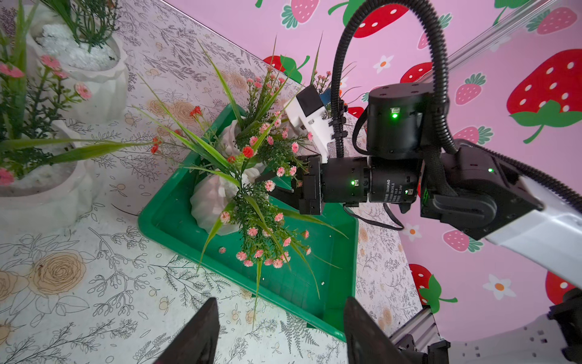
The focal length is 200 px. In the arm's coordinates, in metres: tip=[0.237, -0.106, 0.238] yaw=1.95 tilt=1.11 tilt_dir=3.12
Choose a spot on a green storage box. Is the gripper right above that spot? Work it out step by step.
Green storage box: pixel (166, 221)
Going straight down, the gripper lands at: (172, 306)
Gap right in the image: about -0.031 m
Gap up in the image: about 0.096 m
Image right, in the arm's axes = (cos(yaw), sin(yaw)) = (cos(1.95), sin(1.95)) = (-0.370, 0.929)
Image up, in the arm's axes = (-sin(yaw), cos(yaw)) = (-0.929, -0.370)
Move = gap right * image right + gap up * image up = -0.031 * (-0.370, 0.929) + 0.096 * (-0.929, -0.370) = (-0.078, -0.064) m
Goal = tip + move = (0.237, -0.106) + (-0.078, -0.064) = (0.159, -0.170) m
Length of the move = sqrt((-0.078)^2 + (-0.064)^2) = 0.101 m
Lined up (within 0.02 m)? 0.101 >= 0.02, so no
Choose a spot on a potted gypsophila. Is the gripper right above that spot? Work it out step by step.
Potted gypsophila: pixel (71, 32)
Going straight down, the gripper lands at: (172, 306)
Gap right in the image: about -0.176 m
Gap up in the image: about 0.245 m
Image right, in the arm's axes = (cos(yaw), sin(yaw)) = (cos(1.95), sin(1.95)) = (-0.370, 0.929)
Image up, in the arm's axes = (-sin(yaw), cos(yaw)) = (-0.929, -0.370)
Move = gap right * image right + gap up * image up = -0.176 * (-0.370, 0.929) + 0.245 * (-0.929, -0.370) = (-0.162, -0.254) m
Goal = tip + move = (0.237, -0.106) + (-0.162, -0.254) = (0.075, -0.360) m
Length of the move = sqrt((-0.162)^2 + (-0.254)^2) = 0.301 m
Lined up (within 0.02 m)? 0.301 >= 0.02, so no
